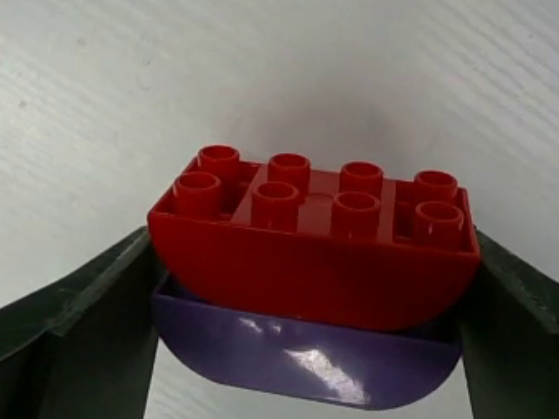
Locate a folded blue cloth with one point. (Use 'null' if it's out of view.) null
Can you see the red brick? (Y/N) Y
